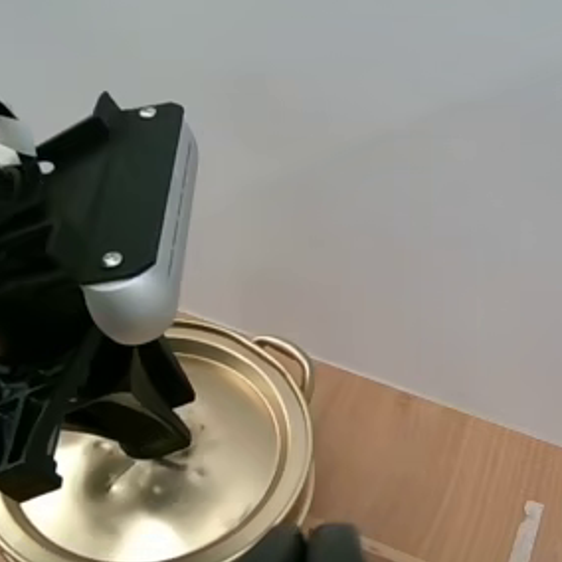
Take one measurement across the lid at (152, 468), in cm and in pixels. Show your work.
Physical span ≈ 17.3 cm
Edges: (1, 546), (308, 389)
Span in the image = √((308 - 1)² + (546 - 389)²) = 345 px
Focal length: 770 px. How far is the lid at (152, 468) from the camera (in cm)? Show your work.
Distance = focal length × physical span / span in the image = 770 × 17.3 / 345 = 38.6 cm
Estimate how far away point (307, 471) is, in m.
0.407
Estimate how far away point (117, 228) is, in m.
0.280
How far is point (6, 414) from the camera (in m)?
0.302
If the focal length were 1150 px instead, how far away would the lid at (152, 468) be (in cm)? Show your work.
Distance = focal length × physical span / span in the image = 1150 × 17.3 / 345 = 57.7 cm
